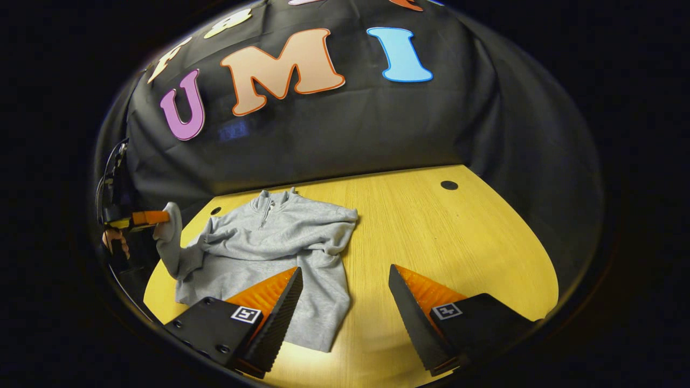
Report the point-to-point distance between the surface at [354, 217] and the sweater at [280, 242]. Give it in cm.
roughly 17.1 centimeters
Judging from the image, how far is the surface at [303, 144] from the surface at [391, 166] in cm?
roughly 31.2 centimeters
Depth check: which is nearer the camera, the sweater at [280, 242] or the surface at [354, 217]?
the sweater at [280, 242]
What depth would a depth sensor at the camera report for the surface at [403, 242] in cm?
roughly 32.4 centimeters
